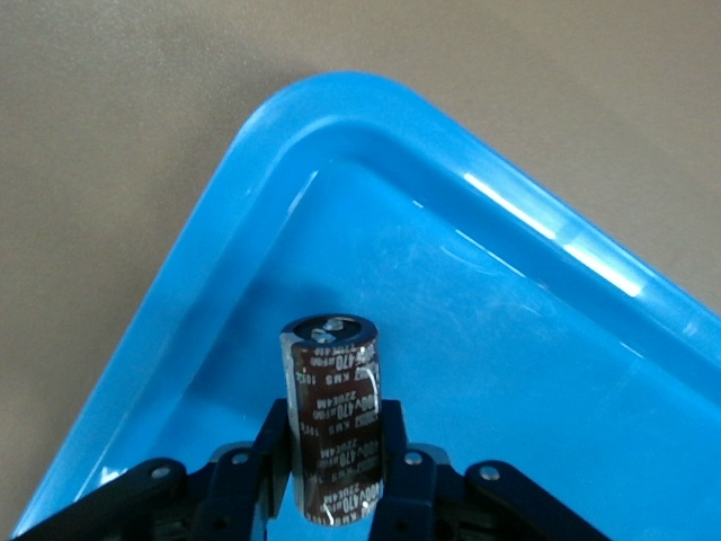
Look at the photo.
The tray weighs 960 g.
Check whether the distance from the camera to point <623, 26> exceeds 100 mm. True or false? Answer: True
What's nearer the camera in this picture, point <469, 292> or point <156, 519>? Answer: Point <156, 519>
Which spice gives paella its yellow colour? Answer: Saffron
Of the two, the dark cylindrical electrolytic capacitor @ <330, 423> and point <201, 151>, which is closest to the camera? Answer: The dark cylindrical electrolytic capacitor @ <330, 423>
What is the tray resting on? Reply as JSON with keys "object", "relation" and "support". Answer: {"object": "tray", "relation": "on", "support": "beige surface"}
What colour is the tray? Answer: The tray is bright blue.
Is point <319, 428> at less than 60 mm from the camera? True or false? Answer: False
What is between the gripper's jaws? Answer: The gripper is holding a cylindrical capacitor.
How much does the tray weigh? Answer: The tray weighs 960 g.
